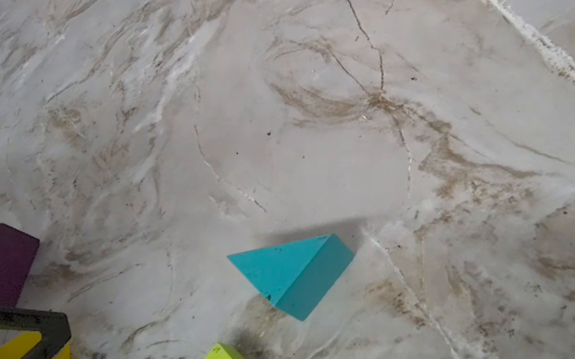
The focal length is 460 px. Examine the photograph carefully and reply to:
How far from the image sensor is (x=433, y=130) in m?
0.25

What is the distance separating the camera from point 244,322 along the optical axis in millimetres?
249

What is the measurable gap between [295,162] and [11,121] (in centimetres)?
30.5

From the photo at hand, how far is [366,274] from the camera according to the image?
22.6cm

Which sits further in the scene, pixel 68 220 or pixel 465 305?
pixel 68 220

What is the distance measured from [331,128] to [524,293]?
0.15 metres

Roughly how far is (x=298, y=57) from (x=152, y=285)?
16.7 cm

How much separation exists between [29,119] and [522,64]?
1.349 feet

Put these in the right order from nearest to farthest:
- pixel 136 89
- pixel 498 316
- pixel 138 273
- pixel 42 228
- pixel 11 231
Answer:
pixel 498 316, pixel 138 273, pixel 11 231, pixel 42 228, pixel 136 89

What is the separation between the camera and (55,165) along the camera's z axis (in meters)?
0.40

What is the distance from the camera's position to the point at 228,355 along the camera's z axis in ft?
0.74

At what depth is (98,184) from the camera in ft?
1.20

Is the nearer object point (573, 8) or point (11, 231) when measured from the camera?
point (573, 8)

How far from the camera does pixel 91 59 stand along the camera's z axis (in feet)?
1.51

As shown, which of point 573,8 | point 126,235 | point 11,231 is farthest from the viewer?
point 11,231

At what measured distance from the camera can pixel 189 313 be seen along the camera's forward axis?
0.27 metres

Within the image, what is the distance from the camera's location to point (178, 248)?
0.30 meters

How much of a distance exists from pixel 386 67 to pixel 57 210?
25.6 centimetres

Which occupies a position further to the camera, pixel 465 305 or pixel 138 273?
pixel 138 273

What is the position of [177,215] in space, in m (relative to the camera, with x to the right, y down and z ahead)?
(-0.065, 0.022, 0.312)

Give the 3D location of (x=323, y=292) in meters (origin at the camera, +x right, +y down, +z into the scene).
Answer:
(0.019, 0.053, 0.230)

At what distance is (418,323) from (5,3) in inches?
23.79

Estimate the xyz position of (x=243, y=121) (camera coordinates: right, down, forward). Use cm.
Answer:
(-2.6, -3.6, 32.5)
